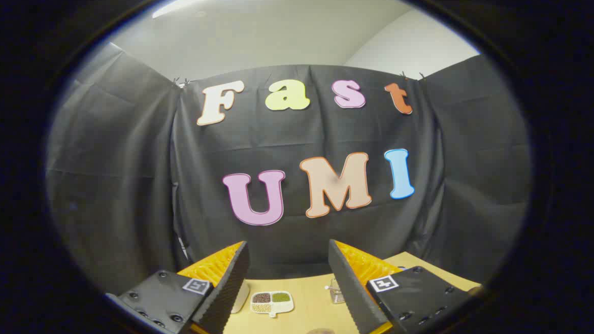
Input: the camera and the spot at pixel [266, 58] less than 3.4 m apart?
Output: yes
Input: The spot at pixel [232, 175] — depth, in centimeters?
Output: Estimated at 75.1 cm.
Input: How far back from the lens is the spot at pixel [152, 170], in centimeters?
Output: Close to 60.4 cm.
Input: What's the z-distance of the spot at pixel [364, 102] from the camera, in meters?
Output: 0.892 m, roughly.
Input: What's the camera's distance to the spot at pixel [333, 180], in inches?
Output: 30.6 in, roughly.
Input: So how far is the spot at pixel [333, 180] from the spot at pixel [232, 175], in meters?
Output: About 0.484 m, straight-line.
